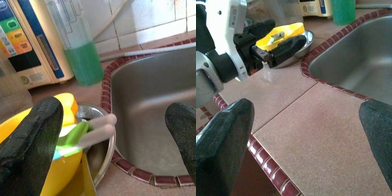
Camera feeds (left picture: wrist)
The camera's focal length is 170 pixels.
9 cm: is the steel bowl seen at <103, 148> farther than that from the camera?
yep
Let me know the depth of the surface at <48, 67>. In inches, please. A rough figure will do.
13
